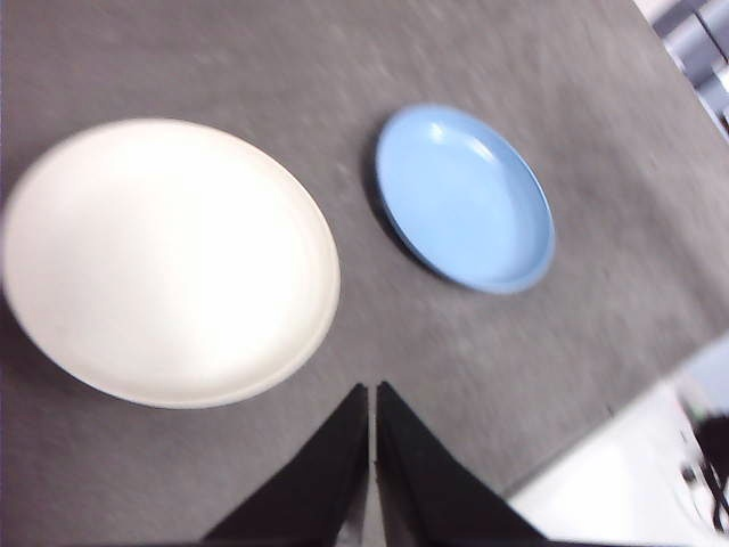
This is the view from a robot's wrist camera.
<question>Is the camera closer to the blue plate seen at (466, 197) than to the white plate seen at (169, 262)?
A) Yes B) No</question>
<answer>B</answer>
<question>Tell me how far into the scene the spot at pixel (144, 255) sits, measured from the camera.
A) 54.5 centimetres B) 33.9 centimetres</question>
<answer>B</answer>
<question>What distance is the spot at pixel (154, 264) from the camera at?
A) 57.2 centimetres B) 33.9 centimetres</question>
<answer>B</answer>
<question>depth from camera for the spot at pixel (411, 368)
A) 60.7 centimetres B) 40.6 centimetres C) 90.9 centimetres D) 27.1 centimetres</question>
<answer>B</answer>
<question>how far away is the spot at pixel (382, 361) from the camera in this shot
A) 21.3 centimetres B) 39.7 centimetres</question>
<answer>B</answer>
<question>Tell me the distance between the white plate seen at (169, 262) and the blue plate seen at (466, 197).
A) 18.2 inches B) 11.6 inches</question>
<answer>B</answer>
